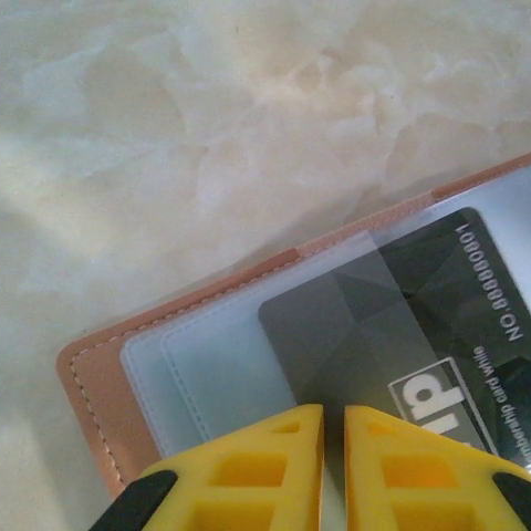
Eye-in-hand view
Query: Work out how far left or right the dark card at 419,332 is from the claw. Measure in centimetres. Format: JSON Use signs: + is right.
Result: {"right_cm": 1.8}
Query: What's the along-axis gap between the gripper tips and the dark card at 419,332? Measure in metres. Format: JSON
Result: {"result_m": 0.009}
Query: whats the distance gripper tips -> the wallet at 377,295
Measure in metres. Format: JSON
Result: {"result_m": 0.030}
